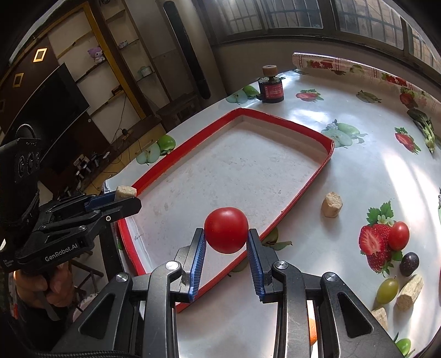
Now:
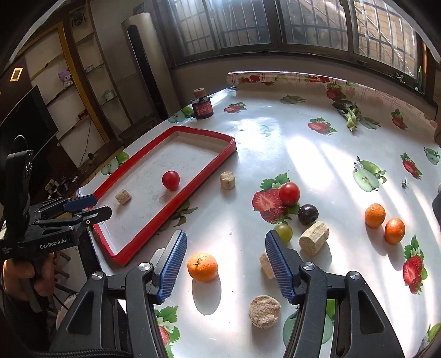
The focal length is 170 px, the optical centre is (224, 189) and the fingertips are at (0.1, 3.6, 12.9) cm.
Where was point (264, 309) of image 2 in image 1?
out of view
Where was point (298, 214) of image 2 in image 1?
[402, 263]
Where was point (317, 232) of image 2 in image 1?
[417, 290]
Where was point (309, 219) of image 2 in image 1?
[411, 272]
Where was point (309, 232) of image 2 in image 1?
[412, 290]
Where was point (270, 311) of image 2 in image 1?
out of view
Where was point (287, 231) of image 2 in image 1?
[395, 289]
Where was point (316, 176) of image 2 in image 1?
[412, 210]
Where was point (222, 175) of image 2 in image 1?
[328, 198]
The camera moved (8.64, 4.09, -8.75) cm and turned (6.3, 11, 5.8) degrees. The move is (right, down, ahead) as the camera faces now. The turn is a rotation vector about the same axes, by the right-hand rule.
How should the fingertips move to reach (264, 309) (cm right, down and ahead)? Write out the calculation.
Same point in image 1: out of view, so can't triangulate
Depth by eye ≈ 12.9 cm
Right of the camera ≈ 3.8 cm
Down from the camera ≈ 11.4 cm
Offset = (right, down, depth) - fingertips = (3.8, 11.4, 12.9) - (0.1, 3.6, 12.9) = (3.7, 7.8, 0.0) cm
Would closing now pinch that exact spot? no
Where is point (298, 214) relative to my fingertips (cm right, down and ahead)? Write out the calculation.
Same point in image 1: (402, 263)
Lens distortion: too large to triangulate
Depth by eye ≈ 20.4 cm
Right of the camera ≈ 9.6 cm
Down from the camera ≈ 3.2 cm
Offset = (right, down, depth) - fingertips = (9.6, 3.2, 20.4) - (0.1, 3.6, 12.9) = (9.5, -0.4, 7.5) cm
Would closing now pinch that exact spot? no
